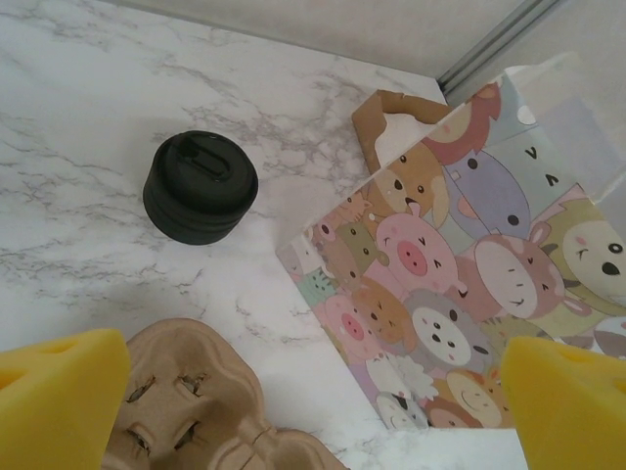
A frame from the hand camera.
<question>To center the gripper on the cartoon-animal bag located at (469, 284), go left or right?
A. left B. right</question>
<answer>B</answer>
<question>To center the gripper on the brown cup carrier located at (187, 401), go left or right?
A. right B. left</question>
<answer>B</answer>
<question>If I want the jaws centered on the brown cup carrier located at (187, 401) vertically in the wrist view, how far up or down do I go?
A. up: 171 mm B. down: 171 mm</question>
<answer>B</answer>
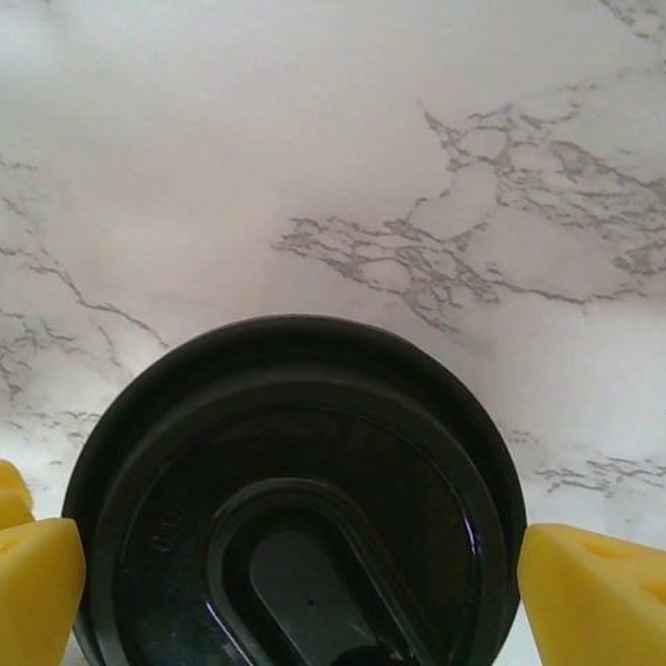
<question>If I want the jaws centered on the top lid located at (299, 458) vertically in the wrist view, how far up or down do I go, in millimeters?</question>
<answer>up: 8 mm</answer>
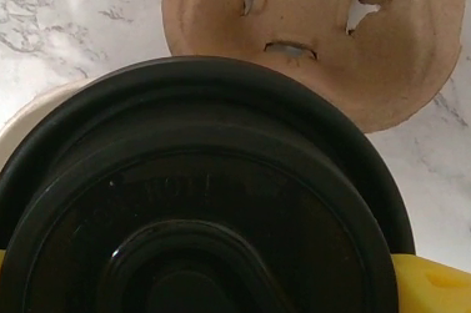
<question>If I want the jaws centered on the round black lid located at (194, 248) vertically in the wrist view, how far up or down do I go, in millimeters?</question>
<answer>up: 15 mm</answer>
